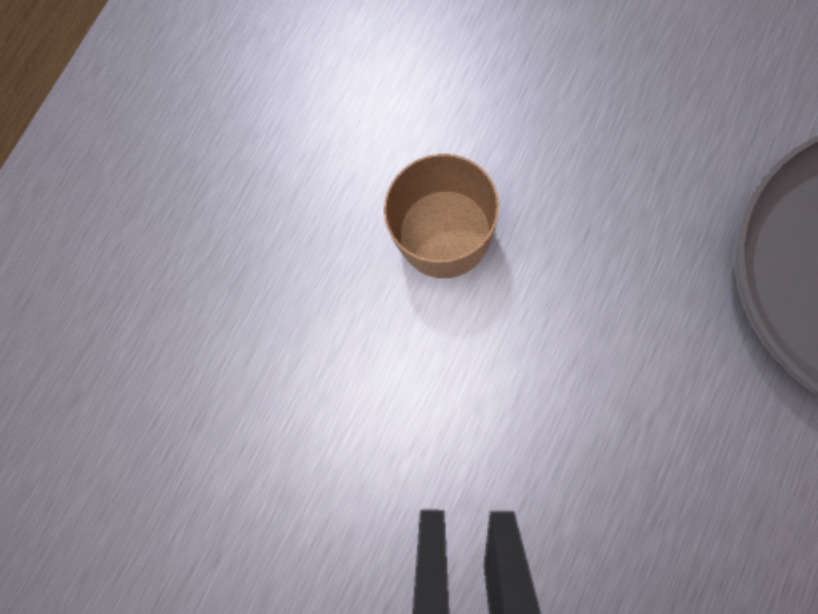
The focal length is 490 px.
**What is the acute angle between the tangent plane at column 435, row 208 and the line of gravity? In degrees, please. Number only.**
90

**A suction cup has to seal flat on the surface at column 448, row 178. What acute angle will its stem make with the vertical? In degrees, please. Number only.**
86

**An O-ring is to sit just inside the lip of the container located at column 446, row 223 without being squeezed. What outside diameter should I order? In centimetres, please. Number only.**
5.9

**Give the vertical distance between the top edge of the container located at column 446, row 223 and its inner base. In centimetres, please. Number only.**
4.0

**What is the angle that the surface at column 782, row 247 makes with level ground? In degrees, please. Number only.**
0

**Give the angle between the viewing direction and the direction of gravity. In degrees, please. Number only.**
13

